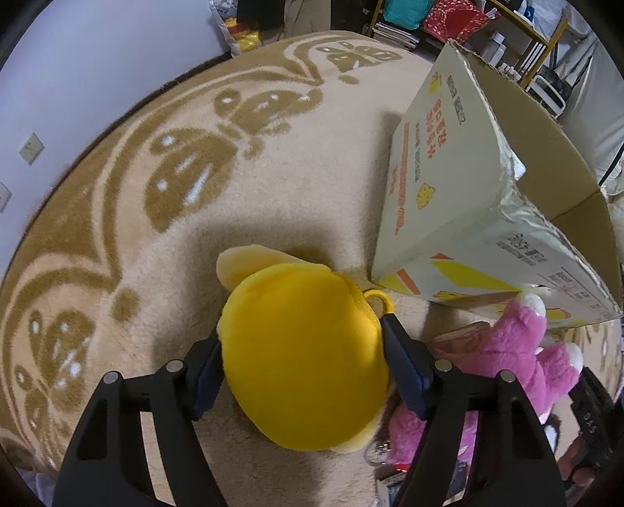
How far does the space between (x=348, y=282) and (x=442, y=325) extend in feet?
0.31

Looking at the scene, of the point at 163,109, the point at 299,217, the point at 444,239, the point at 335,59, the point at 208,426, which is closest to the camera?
the point at 444,239

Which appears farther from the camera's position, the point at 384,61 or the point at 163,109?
the point at 384,61

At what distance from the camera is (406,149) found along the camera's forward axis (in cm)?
13.7

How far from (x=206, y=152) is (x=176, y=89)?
14.3 cm

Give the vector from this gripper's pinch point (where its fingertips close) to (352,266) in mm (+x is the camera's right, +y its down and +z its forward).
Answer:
(27, -27, 17)

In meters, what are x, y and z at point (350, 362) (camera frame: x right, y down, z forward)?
(0.017, 0.043, 0.089)

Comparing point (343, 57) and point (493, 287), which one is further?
point (343, 57)

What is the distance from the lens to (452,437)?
0.135ft

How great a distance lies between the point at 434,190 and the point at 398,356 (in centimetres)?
6.9

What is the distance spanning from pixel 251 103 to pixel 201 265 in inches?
6.73

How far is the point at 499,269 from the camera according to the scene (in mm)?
72

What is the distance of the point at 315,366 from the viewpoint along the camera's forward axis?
0.281 ft

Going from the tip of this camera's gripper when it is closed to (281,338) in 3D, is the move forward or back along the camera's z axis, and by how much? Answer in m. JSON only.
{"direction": "back", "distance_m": 0.043}

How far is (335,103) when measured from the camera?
0.648ft

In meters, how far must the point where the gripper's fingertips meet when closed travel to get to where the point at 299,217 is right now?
0.06

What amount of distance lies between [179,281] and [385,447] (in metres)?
0.16

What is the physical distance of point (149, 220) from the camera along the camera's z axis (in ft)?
0.49

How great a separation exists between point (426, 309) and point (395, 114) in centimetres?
18.9

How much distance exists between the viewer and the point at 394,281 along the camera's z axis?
5.02 inches

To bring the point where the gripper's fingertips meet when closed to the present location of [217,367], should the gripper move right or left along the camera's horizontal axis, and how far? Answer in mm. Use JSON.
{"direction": "left", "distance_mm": 36}

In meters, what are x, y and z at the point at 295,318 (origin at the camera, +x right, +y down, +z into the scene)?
(-0.005, 0.024, 0.091)

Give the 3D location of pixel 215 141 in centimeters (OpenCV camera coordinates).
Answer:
(-7.8, -9.6, 17.7)

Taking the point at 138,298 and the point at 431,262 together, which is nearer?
the point at 431,262

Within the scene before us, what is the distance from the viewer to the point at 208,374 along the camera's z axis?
74mm

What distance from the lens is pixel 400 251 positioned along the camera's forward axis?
10.8 centimetres

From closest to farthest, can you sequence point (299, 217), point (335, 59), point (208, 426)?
1. point (208, 426)
2. point (299, 217)
3. point (335, 59)
